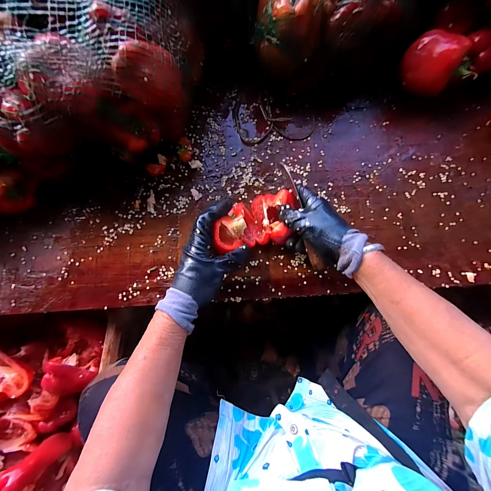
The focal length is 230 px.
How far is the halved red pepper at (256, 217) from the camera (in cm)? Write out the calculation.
Edges: (217, 219), (298, 206)
True size ≈ 12.8 cm
Size in pixels = sqrt((298 - 217)^2 + (219 - 206)^2) = 82 px
Depth = focal length * true size / size in pixels = 230 * 12.8 / 82 = 35.9 cm
